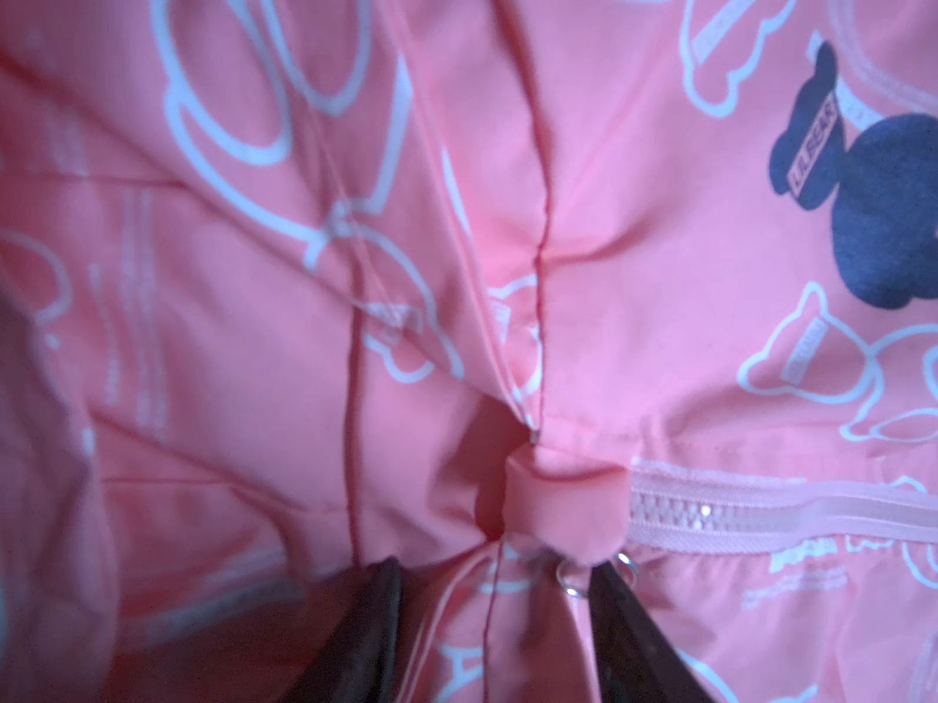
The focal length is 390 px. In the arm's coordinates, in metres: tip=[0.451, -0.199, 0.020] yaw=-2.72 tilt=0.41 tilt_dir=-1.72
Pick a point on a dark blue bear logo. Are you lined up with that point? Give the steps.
Dark blue bear logo: at (903, 177)
Going straight down, the gripper lands at: (479, 573)
Offset right in the picture ≈ 0.112 m
Offset up in the picture ≈ 0.090 m
Picture right, in the arm's axes = (cos(yaw), sin(yaw)) = (cos(-2.72), sin(-2.72)) = (-0.912, -0.409)
Picture up, in the arm's axes = (-sin(yaw), cos(yaw)) = (0.409, -0.912)
Move = offset right × picture right + offset up × picture up = 0.112 × (-0.912, -0.409) + 0.090 × (0.409, -0.912) = (-0.065, -0.128) m
Target = tip + move = (0.451, -0.199) + (-0.065, -0.128) = (0.386, -0.327) m
Distance to move = √((-0.065)² + (-0.128)²) = 0.144 m
Lined up (within 0.02 m)? 0.144 ≥ 0.02, so no
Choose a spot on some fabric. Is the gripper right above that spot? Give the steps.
Fabric: at (481, 291)
Going straight down, the gripper lands at: (479, 573)
Offset right in the picture ≈ -0.001 m
Offset up in the picture ≈ 0.063 m
Picture right, in the arm's axes = (cos(yaw), sin(yaw)) = (cos(-2.72), sin(-2.72)) = (-0.912, -0.409)
Picture up, in the arm's axes = (-sin(yaw), cos(yaw)) = (0.409, -0.912)
Move = offset right × picture right + offset up × picture up = -0.001 × (-0.912, -0.409) + 0.063 × (0.409, -0.912) = (0.027, -0.057) m
Target = tip + move = (0.451, -0.199) + (0.027, -0.057) = (0.478, -0.256) m
Distance to move = √(0.027² + (-0.057)²) = 0.063 m
Lined up (within 0.02 m)? 0.063 ≥ 0.02, so no
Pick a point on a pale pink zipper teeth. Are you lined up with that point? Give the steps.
Pale pink zipper teeth: at (687, 516)
Going straight down, the gripper lands at: (479, 573)
Offset right in the picture ≈ 0.050 m
Offset up in the picture ≈ 0.012 m
Picture right, in the arm's axes = (cos(yaw), sin(yaw)) = (cos(-2.72), sin(-2.72)) = (-0.912, -0.409)
Picture up, in the arm's axes = (-sin(yaw), cos(yaw)) = (0.409, -0.912)
Move = offset right × picture right + offset up × picture up = 0.050 × (-0.912, -0.409) + 0.012 × (0.409, -0.912) = (-0.041, -0.031) m
Target = tip + move = (0.451, -0.199) + (-0.041, -0.031) = (0.410, -0.230) m
Distance to move = √((-0.041)² + (-0.031)²) = 0.051 m
Lined up (within 0.02 m)? 0.051 ≥ 0.02, so no
